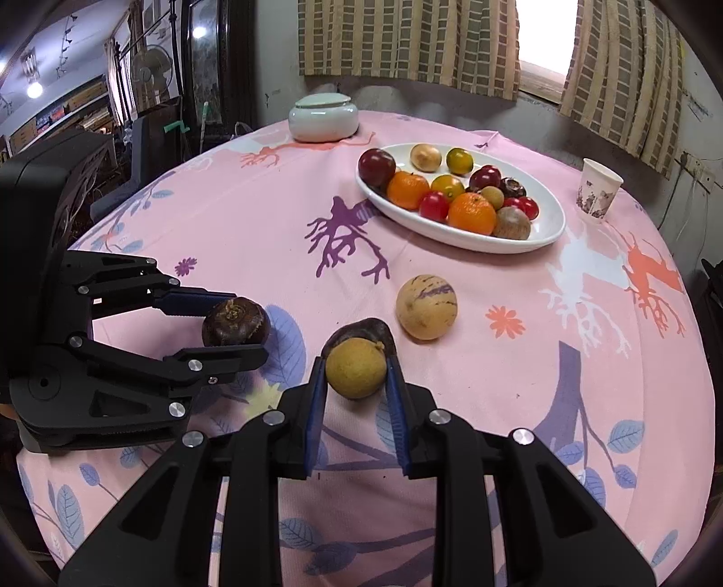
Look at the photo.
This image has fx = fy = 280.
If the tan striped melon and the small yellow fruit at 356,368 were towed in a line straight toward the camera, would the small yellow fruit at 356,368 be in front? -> yes
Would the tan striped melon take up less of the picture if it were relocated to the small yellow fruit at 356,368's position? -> no
